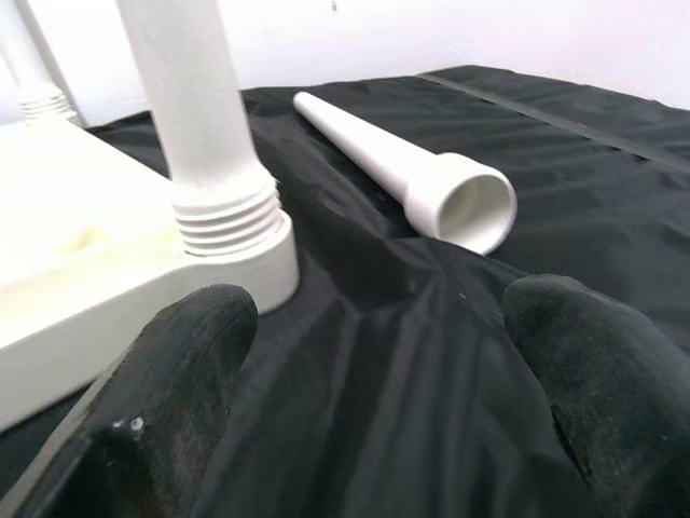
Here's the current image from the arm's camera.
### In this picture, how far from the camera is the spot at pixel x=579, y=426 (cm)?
7.5 centimeters

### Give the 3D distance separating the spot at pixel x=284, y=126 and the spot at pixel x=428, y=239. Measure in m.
0.287 meters

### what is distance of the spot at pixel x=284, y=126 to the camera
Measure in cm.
45.3 centimeters

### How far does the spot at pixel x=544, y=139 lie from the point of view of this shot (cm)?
34.8 centimeters

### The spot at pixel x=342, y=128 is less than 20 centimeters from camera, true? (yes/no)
no

